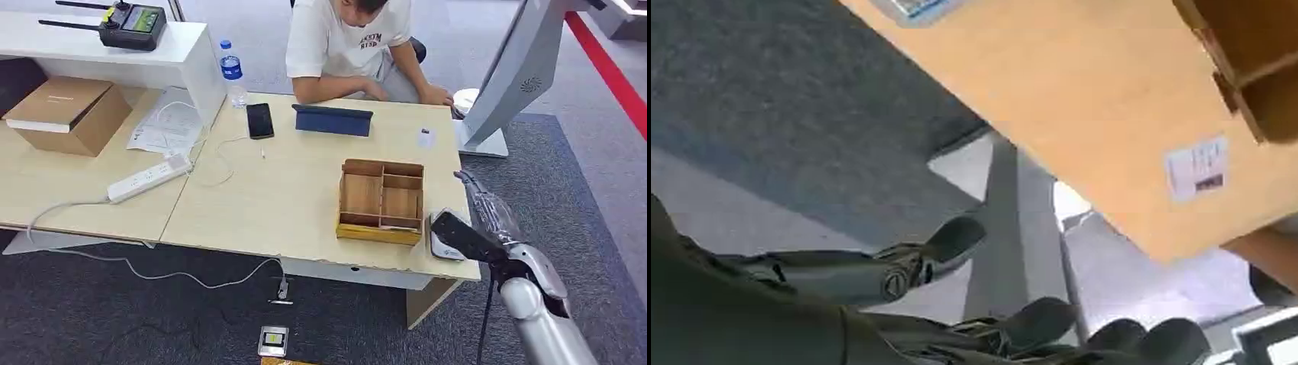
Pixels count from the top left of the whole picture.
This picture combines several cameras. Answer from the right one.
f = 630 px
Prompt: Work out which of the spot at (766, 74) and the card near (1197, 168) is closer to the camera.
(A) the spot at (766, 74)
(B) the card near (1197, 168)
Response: (B)

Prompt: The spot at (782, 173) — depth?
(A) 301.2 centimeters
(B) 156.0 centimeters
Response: (B)

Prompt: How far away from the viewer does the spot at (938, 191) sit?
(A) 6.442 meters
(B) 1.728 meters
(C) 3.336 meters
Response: (B)

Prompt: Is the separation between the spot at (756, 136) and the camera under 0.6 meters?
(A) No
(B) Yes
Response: (A)

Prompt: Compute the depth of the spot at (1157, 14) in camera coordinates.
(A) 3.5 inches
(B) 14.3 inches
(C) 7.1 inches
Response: (B)

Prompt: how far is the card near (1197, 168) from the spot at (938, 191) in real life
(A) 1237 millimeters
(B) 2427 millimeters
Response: (A)

